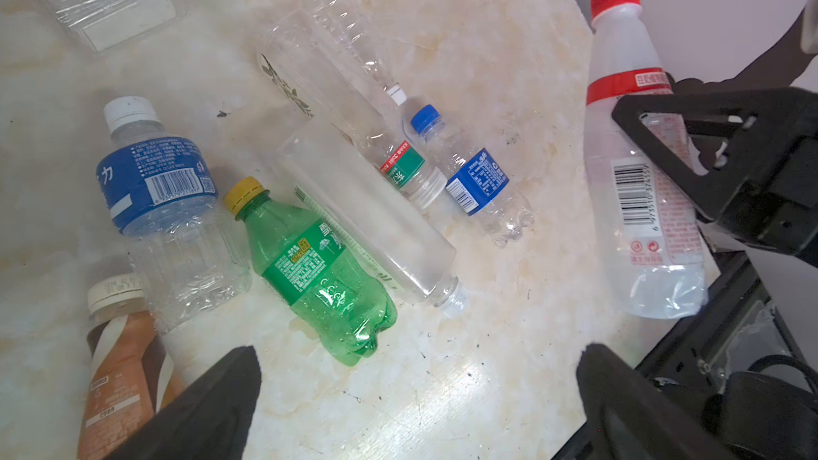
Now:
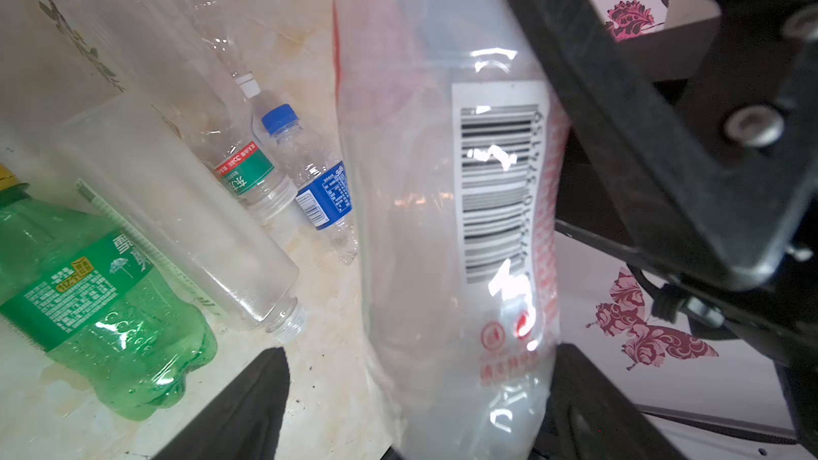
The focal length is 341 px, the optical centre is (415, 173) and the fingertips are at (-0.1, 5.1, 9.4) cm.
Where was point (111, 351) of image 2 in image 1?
[326, 308]
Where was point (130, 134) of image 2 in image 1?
[322, 148]
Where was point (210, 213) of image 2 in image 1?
[380, 205]
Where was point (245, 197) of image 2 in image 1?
[405, 189]
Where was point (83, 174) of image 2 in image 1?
[297, 180]
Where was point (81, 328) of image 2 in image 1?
[307, 289]
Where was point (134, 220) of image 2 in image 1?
[330, 211]
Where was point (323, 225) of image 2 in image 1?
[473, 210]
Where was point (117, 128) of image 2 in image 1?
[313, 144]
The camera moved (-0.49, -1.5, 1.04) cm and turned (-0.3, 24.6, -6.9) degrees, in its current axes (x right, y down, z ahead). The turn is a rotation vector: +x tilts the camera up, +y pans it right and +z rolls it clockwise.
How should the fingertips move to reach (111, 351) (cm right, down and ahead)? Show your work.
Match in image 1: (326, 308)
Lens distortion: small
Corrected for the turn = (326, 308) rotated by (0.3, -24.6, 6.9) degrees = (115, 316)
Parallax in y = 316 − 351 = -35 px
Pixels from centre = 316 − 173 = 143 px
Depth = (focal length × move down − pixels from centre × move ahead) / parallax = (341 × (-1.5) − 143 × 1.04) / (-35) = (-511.5 − 148.72) / (-35) = -660.22 / (-35) = 18.9 cm
Right of the camera ≈ -16.9 cm
Down from the camera ≈ 9.3 cm
Offset = (right, down, depth) − fingertips = (-16.9, 9.3, 18.9) − (-0.1, 5.1, 9.4) = (-16.8, 4.2, 9.5) cm
Between the fingers? no
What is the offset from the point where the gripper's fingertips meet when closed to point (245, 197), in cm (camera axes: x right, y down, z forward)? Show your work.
Match in image 1: (405, 189)
Lens distortion: small
Corrected for the turn = (405, 189) rotated by (0.3, -24.6, 6.9) degrees = (245, 178)
Parallax in y = 178 − 197 = -19 px
Pixels from centre = 178 − 173 = 5 px
Depth = (focal length × move down − pixels from centre × move ahead) / parallax = (341 × (-1.5) − 5 × 1.04) / (-19) = (-511.5 − 5.2) / (-19) = -516.7 / (-19) = 27.2 cm
Right of the camera = (x − centre x) × depth / focal length = (245 − 415) × 27.2 / 341 = -13.6 cm
Down from the camera = (y − centre y) × depth / focal length = (197 − 173) × 27.2 / 341 = 1.9 cm
Offset = (right, down, depth) − fingertips = (-13.6, 1.9, 27.2) − (-0.1, 5.1, 9.4) = (-13.5, -3.2, 17.8) cm
Between the fingers? no
